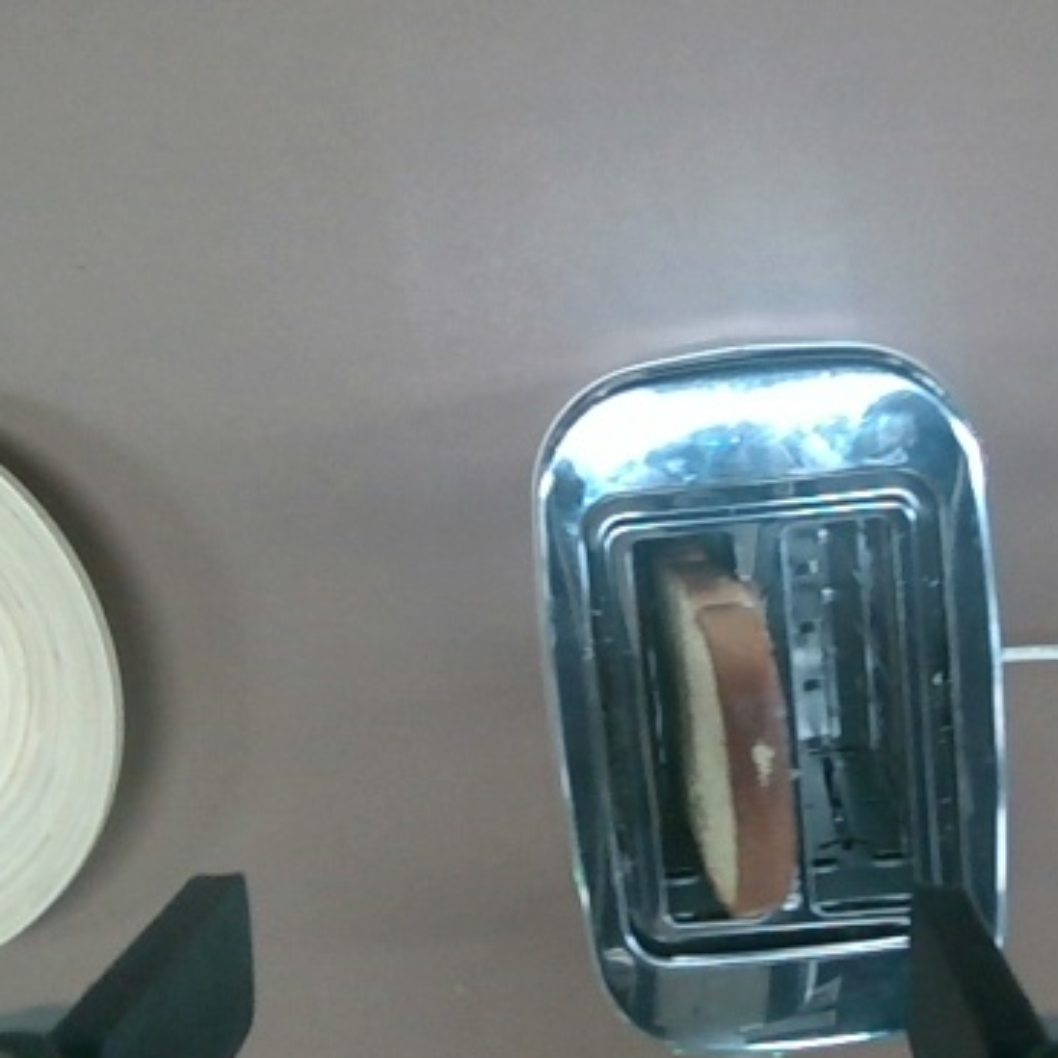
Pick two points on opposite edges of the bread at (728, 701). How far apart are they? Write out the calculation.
Actual size: about 11.3 cm
Edge pixels: (710, 562), (758, 915)
Size in pixels = sqrt((758 - 710)^2 + (915 - 562)^2) = 356 px
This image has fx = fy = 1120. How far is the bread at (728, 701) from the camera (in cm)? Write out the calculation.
Depth = focal length * actual size / size in pixels = 1120 * 11.3 / 356 = 35.6 cm
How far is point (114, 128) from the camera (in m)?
0.54
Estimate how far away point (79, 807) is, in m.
0.55
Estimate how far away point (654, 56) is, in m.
0.53
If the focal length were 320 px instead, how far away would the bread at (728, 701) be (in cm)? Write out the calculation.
Depth = focal length * actual size / size in pixels = 320 * 11.3 / 356 = 10.2 cm
